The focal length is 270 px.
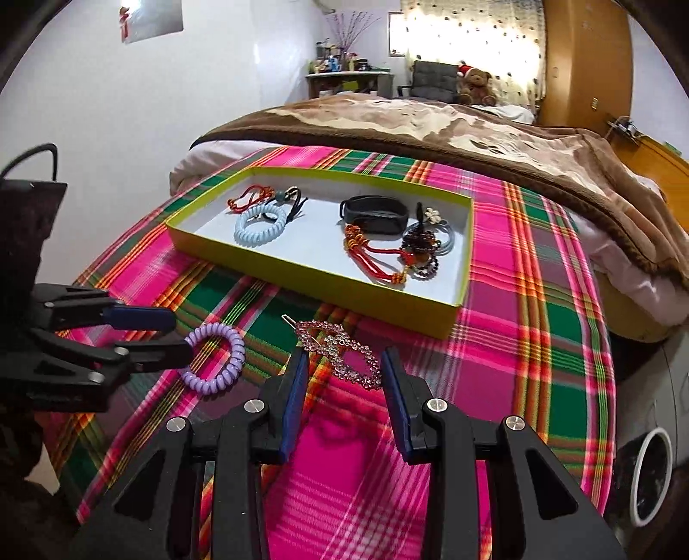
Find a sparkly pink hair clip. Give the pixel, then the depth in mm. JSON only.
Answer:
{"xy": [342, 353], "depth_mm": 124}

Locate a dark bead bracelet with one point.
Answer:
(420, 247)

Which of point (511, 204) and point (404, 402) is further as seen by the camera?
point (511, 204)

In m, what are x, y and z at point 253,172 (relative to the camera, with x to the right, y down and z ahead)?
(-0.120, -0.156, 0.316)

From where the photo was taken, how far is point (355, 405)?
13.5cm

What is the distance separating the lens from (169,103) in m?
0.989

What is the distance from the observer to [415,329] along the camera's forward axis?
164 mm

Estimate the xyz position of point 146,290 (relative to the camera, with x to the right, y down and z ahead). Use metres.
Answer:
(-0.190, 0.001, 0.206)

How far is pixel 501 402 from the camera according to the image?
0.416 feet

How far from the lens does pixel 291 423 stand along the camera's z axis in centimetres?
7.3

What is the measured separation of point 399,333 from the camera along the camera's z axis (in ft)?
0.547

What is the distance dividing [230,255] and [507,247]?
255 millimetres

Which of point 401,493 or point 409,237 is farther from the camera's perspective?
point 409,237

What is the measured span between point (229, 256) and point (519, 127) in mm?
1781

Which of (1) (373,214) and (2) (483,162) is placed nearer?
(1) (373,214)

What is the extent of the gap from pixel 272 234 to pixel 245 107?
6.279 ft

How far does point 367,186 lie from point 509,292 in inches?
7.00

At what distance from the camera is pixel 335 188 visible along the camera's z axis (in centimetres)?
28.5

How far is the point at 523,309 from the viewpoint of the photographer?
0.562 ft
